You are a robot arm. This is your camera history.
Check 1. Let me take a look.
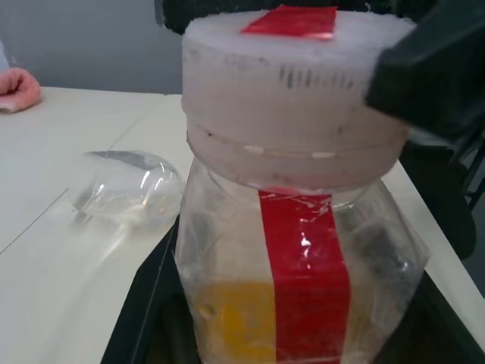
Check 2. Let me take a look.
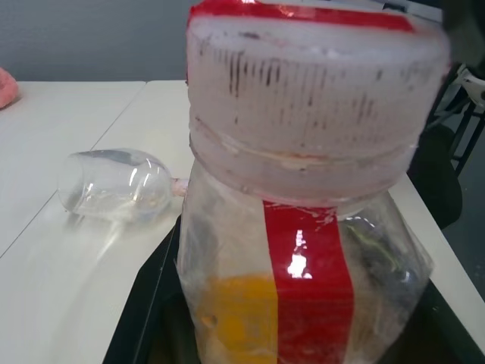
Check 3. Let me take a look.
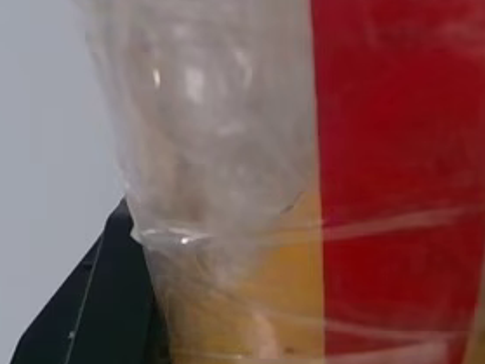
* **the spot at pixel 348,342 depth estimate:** 0.063 metres
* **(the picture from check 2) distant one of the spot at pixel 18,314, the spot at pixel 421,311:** the spot at pixel 18,314
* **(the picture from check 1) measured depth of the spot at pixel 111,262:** 0.256 metres
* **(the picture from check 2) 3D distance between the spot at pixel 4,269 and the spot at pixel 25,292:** 0.040 metres
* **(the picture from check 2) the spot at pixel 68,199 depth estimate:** 0.298 metres
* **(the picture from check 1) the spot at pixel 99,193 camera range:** 0.296 metres
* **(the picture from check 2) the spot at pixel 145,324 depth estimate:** 0.056 metres
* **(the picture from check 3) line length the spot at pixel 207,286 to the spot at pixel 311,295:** 0.010 metres
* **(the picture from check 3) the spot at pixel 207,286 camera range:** 0.065 metres
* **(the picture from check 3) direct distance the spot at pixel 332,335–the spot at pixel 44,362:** 0.027 metres
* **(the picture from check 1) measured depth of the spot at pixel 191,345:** 0.063 metres
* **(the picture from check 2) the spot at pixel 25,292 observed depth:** 0.243 metres
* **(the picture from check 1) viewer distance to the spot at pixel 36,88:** 0.599 metres
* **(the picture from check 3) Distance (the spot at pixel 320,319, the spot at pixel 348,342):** 0.004 metres
